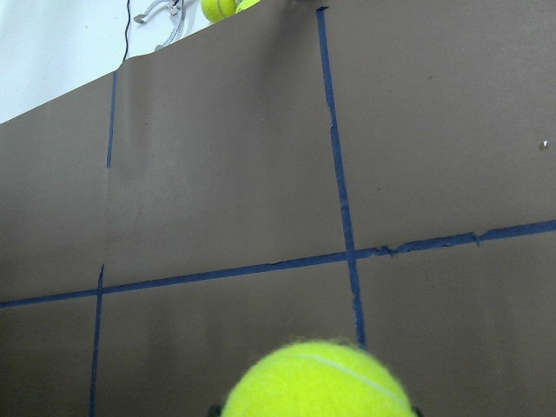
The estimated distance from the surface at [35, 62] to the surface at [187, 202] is 33.1 inches.
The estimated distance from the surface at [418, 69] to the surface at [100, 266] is 21.0 inches.
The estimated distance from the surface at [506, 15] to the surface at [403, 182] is 8.2 inches.
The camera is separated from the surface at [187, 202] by 22.7 inches.
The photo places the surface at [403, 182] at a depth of 17.3 inches.
